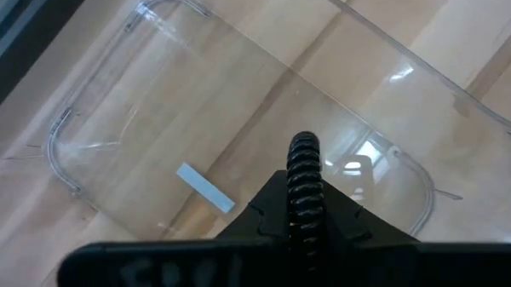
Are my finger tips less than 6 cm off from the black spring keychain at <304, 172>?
Yep.
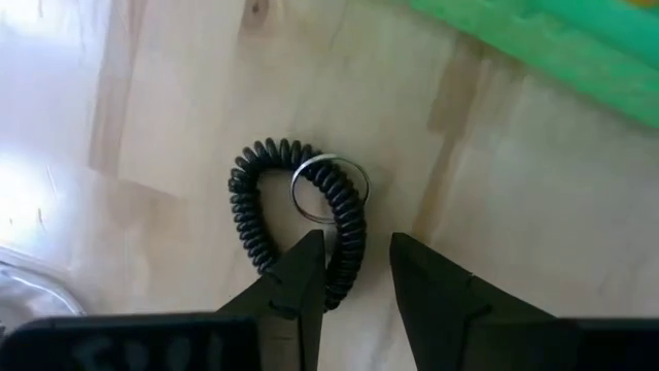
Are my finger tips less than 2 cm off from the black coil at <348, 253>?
Yep.
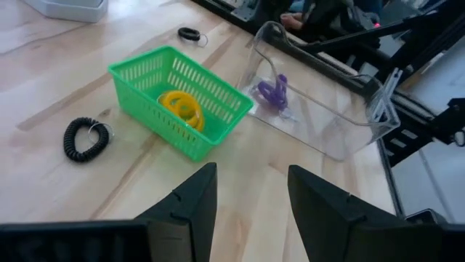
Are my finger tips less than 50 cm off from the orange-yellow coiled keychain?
Yep.
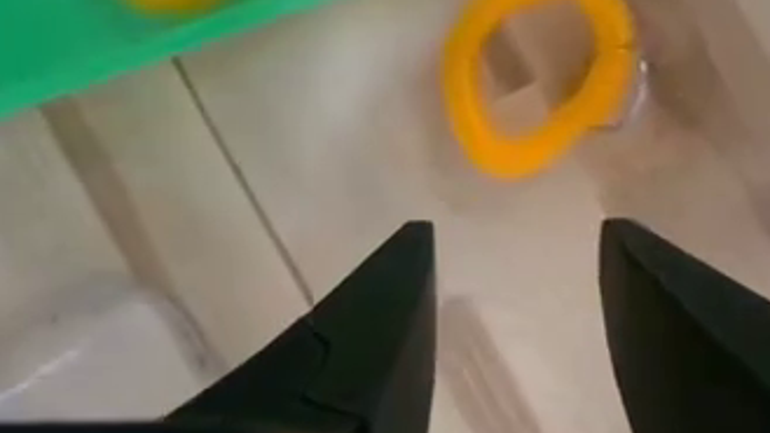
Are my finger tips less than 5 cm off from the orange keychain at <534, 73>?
Nope.
